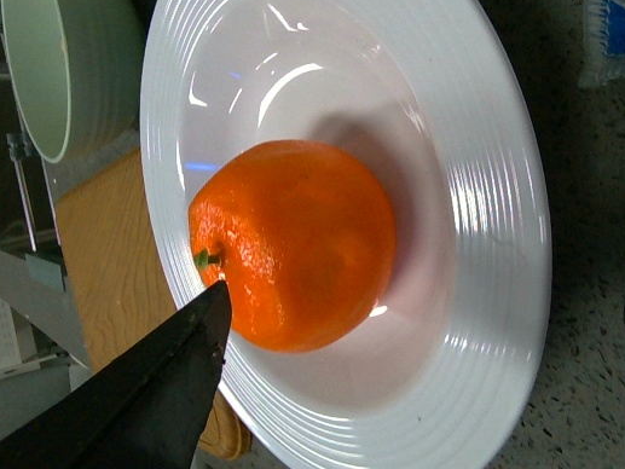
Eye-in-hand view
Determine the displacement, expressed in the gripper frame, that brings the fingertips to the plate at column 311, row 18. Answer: 3.2 centimetres left, then 3.6 centimetres up, then 10.0 centimetres forward.
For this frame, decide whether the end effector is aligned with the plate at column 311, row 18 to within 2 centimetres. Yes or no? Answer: No.
